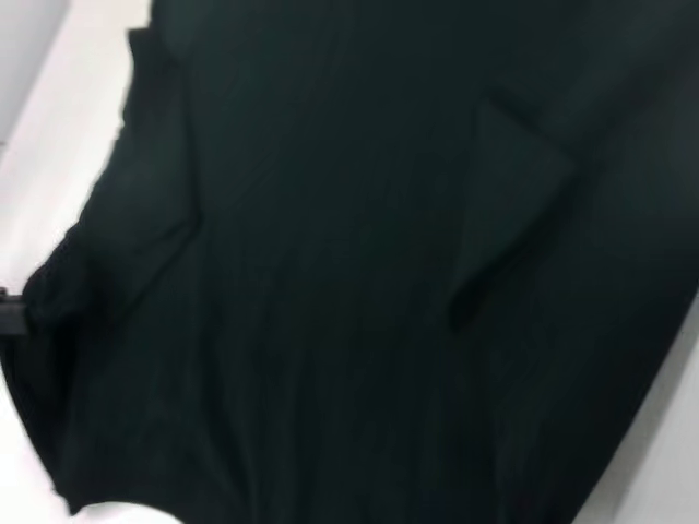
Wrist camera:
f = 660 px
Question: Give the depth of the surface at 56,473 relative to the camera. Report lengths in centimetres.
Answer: 43.2 centimetres.

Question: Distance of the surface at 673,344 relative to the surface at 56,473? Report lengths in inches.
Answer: 15.1 inches.

